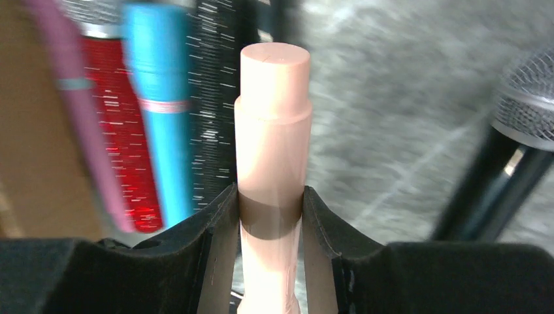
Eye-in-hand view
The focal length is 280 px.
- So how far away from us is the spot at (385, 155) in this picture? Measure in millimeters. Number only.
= 214
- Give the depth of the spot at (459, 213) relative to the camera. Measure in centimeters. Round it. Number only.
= 20
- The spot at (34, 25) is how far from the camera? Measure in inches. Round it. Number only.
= 8
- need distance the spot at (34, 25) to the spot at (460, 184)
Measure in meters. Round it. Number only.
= 0.32
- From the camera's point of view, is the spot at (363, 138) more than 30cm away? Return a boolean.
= False
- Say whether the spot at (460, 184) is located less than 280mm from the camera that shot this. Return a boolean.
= True
